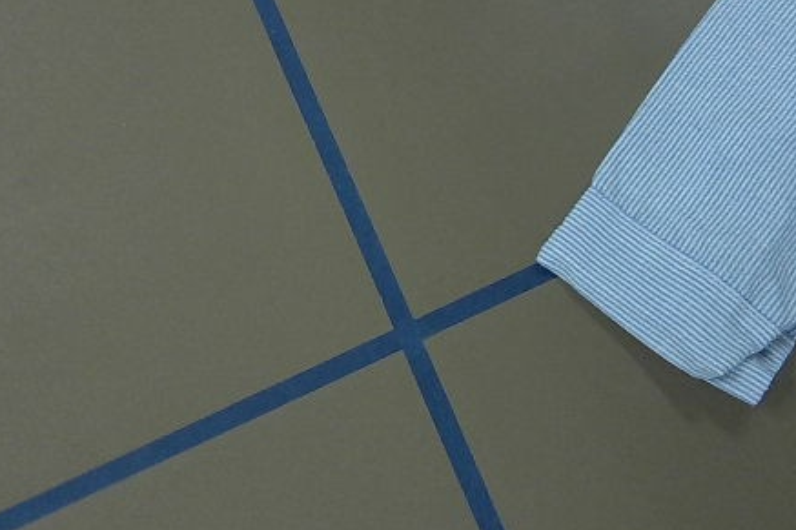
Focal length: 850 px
width (the cuff at [680, 310])	42 mm
the cuff at [680, 310] estimated length	113 mm
the cuff at [680, 310] distance from lens	379 mm
